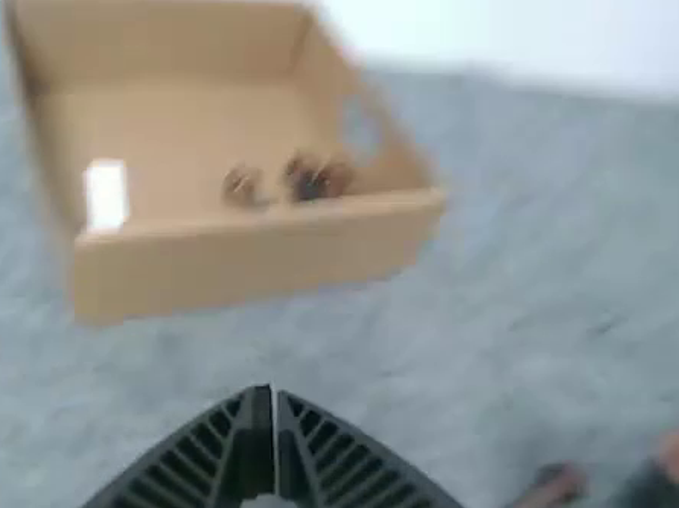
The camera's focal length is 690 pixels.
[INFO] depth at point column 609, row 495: 317 millimeters
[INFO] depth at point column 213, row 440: 115 millimeters
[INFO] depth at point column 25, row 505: 222 millimeters
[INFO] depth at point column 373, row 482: 100 millimeters
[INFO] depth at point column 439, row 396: 303 millimeters
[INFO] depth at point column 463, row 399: 307 millimeters
